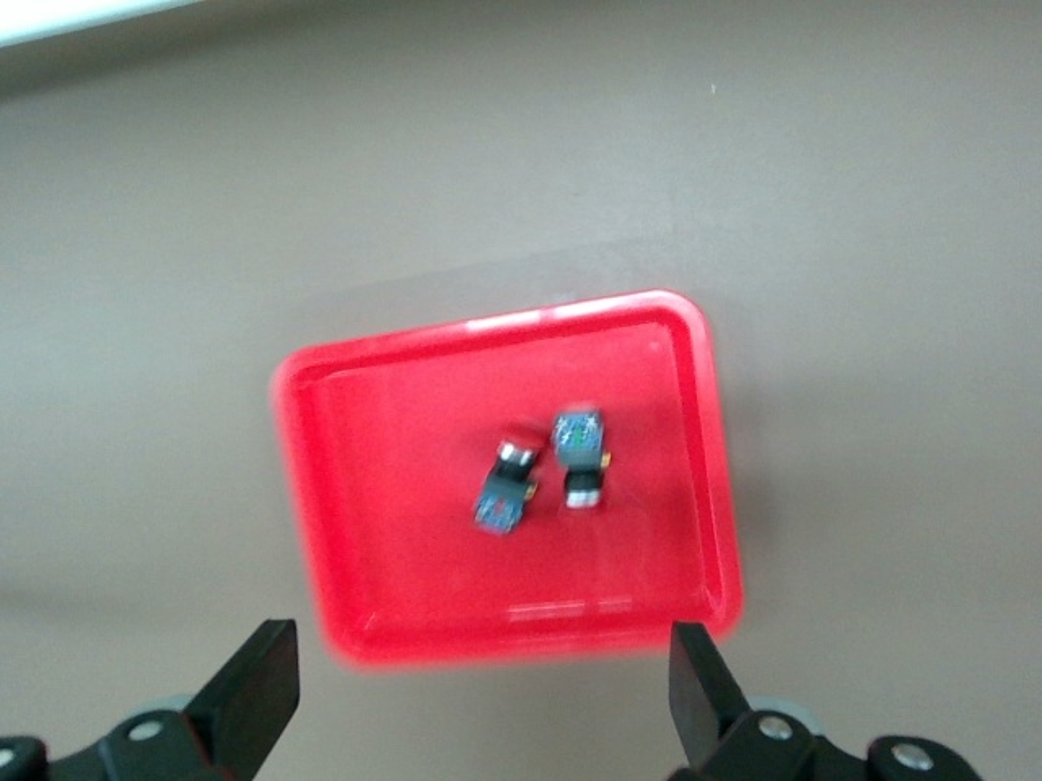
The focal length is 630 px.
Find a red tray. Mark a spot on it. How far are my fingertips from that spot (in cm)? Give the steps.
Where the fingertips would meet: at (486, 636), depth ~ 16.4 cm
Red tray: at (376, 490), depth ~ 51.5 cm
Forward = object depth - fingertip depth = 51.5 - 16.4 = 35.1 cm
Right of the fingertips ~ -11.1 cm
Down from the fingertips ~ 1.4 cm
Distance = sqrt(forward**2 + right**2 + down**2) = sqrt(35.1**2 + (-11.1)**2 + 1.4**2) = 36.8 cm
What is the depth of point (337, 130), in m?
0.485
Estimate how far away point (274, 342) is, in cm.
51.4
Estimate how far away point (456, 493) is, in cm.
50.5
